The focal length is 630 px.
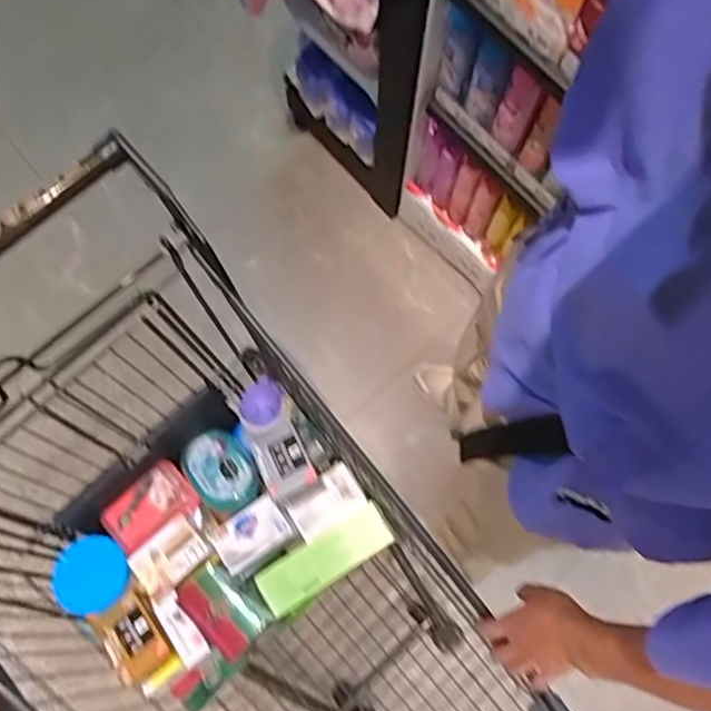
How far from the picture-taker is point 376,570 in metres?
0.995

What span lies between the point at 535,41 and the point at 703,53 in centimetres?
56.1

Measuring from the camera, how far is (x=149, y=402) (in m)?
0.809

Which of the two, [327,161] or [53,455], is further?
[327,161]

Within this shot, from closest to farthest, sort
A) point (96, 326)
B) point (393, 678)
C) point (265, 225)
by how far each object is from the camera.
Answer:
point (96, 326)
point (393, 678)
point (265, 225)

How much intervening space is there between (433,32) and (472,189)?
1.209ft

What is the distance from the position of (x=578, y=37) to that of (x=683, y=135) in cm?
49.2

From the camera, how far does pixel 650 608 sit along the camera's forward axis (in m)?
1.296

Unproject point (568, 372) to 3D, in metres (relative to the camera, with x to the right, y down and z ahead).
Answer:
(0.159, 0.012, 0.466)

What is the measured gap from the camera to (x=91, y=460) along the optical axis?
2.631 feet

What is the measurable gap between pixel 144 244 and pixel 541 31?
120.3cm

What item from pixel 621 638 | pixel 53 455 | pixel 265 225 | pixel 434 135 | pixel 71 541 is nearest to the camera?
pixel 621 638

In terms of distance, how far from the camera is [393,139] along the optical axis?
1353mm

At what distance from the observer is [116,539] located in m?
0.828

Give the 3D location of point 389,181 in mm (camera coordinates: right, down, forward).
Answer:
(83, -418, 1514)

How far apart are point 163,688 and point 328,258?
1106 mm

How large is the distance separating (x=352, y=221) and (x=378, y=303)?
0.228 m

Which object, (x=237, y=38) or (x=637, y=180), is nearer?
(x=637, y=180)

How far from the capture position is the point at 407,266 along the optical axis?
163.7 cm

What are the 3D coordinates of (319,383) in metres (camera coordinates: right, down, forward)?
(-0.089, 0.070, 1.588)

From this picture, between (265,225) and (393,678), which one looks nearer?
(393,678)

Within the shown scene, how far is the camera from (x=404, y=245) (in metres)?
1.641

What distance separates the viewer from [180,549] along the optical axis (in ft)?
2.682
